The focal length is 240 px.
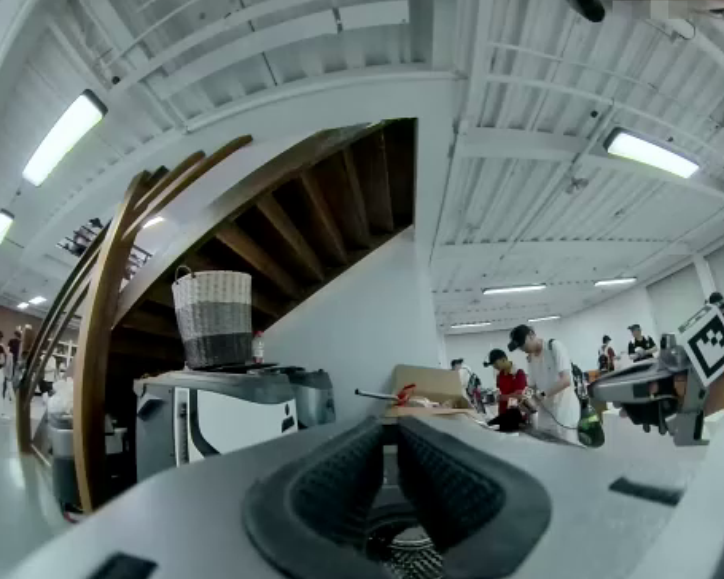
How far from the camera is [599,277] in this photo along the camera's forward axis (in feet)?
12.774

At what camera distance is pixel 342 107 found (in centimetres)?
112.1

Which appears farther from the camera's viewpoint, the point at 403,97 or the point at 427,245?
the point at 427,245

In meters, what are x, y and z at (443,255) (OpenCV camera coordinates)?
(1.144, -0.497, 3.274)

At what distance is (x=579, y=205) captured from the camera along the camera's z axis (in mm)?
2174

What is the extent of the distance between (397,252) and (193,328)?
1918mm

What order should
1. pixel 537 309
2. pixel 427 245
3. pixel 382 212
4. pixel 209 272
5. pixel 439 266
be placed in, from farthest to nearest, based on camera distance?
pixel 537 309 > pixel 439 266 > pixel 427 245 > pixel 382 212 > pixel 209 272

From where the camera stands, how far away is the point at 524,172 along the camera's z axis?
6.060 ft

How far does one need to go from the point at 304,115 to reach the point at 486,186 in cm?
178.0

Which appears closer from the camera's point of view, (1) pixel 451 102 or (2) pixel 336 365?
(1) pixel 451 102

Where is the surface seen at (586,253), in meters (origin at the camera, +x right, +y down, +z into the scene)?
(3.851, -0.680, 3.135)

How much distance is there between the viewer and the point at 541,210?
2.351m

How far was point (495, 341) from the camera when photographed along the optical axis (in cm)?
514.7

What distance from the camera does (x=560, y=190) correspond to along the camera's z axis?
197.6 cm

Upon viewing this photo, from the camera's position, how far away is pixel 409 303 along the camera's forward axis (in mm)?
2282

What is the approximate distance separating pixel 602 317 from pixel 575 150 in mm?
5953

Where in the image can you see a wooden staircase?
[123,314]

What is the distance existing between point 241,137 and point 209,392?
1.363 metres
